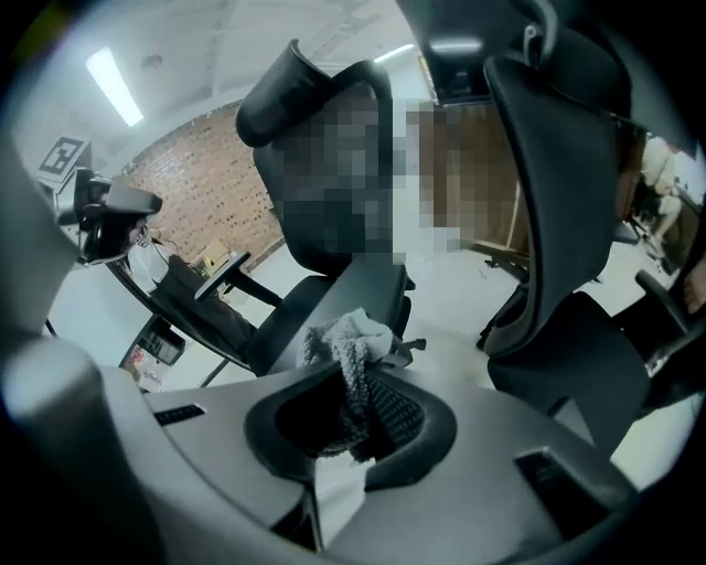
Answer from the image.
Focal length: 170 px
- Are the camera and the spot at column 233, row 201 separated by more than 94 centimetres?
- yes
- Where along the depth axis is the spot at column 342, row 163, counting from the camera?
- 34.2 centimetres
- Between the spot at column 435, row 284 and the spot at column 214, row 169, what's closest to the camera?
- the spot at column 435, row 284
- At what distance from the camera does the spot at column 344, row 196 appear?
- 39.4 centimetres
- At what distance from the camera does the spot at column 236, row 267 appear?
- 51.5 centimetres
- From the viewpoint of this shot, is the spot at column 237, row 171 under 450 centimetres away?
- yes
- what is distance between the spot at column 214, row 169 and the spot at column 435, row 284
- 316.3 centimetres
